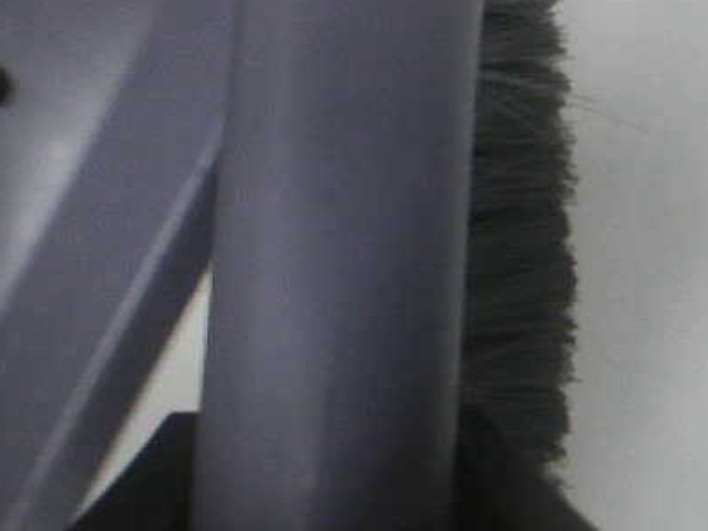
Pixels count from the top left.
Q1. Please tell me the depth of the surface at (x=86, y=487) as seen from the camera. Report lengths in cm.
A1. ~19 cm.

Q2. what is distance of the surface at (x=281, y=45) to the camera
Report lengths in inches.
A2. ~4 in.

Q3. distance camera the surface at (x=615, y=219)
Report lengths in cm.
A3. ~19 cm.

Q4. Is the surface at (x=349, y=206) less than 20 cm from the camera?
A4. Yes.

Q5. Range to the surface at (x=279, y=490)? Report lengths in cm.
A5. ~9 cm.

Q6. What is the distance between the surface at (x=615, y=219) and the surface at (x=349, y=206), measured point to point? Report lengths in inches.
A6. ~4 in.

